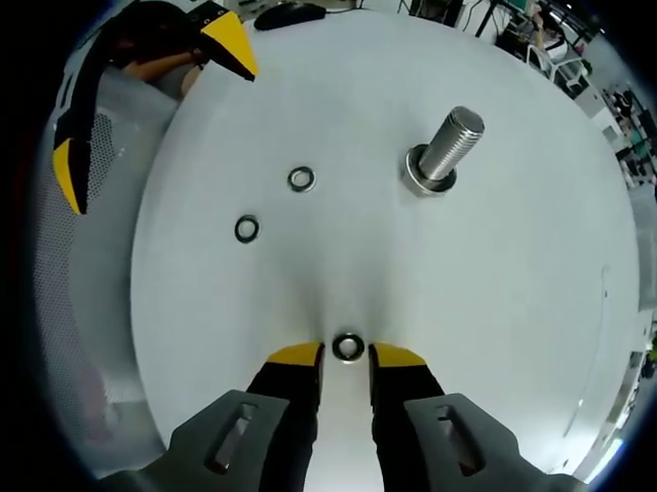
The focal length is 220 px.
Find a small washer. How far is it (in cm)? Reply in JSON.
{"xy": [304, 171], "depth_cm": 13.8}
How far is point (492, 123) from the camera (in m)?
0.146
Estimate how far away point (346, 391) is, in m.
0.116
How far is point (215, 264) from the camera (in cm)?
13.0
